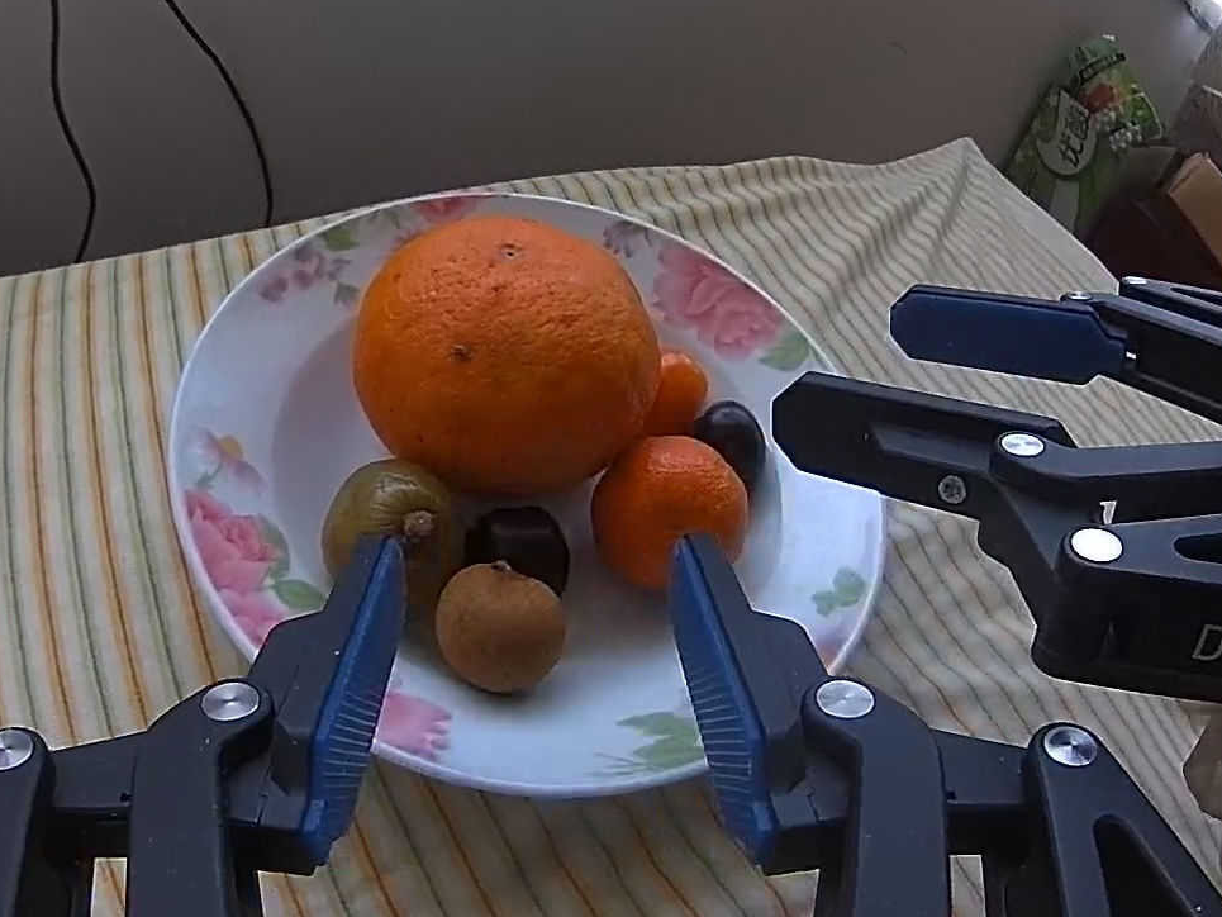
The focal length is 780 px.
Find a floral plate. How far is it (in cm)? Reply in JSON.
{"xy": [267, 416], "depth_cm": 18.3}
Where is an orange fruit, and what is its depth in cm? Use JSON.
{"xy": [505, 341], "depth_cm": 15.9}
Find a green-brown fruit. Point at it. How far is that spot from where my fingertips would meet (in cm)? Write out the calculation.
Where the fingertips would meet: at (535, 555), depth ≈ 13.1 cm
Green-brown fruit: at (400, 502), depth ≈ 15.2 cm
Ahead = object depth - fingertip depth = 15.2 - 13.1 = 2.1 cm
Right of the fingertips ≈ -2.7 cm
Down from the fingertips ≈ -0.5 cm
Straight-line distance = √(ahead² + right² + down²) = √(2.1² + (-2.7)² + (-0.5)²) = 3.5 cm
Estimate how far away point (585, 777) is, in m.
0.125
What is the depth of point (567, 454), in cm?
16.6
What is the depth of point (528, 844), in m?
0.141
